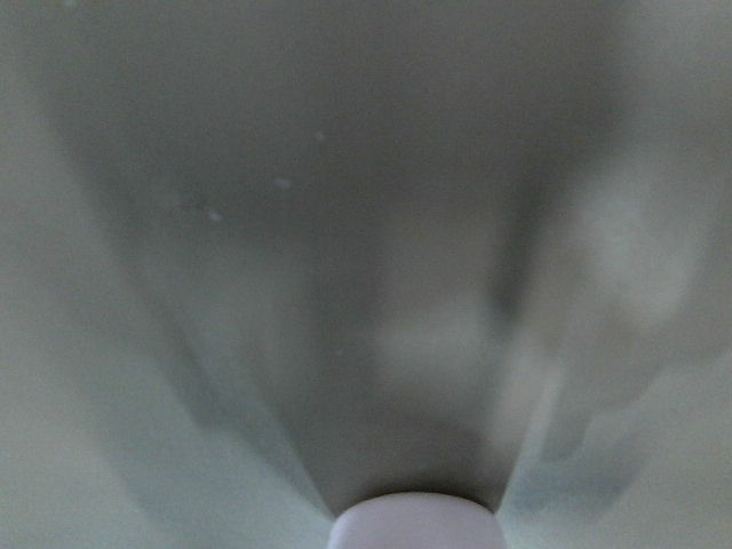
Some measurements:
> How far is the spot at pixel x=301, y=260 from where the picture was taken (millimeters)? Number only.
97
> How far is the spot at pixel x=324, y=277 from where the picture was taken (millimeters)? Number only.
100
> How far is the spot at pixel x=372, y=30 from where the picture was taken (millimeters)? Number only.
69
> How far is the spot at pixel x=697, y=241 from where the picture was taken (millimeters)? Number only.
93
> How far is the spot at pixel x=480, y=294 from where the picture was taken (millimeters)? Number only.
103
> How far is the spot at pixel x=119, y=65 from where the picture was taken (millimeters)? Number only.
72
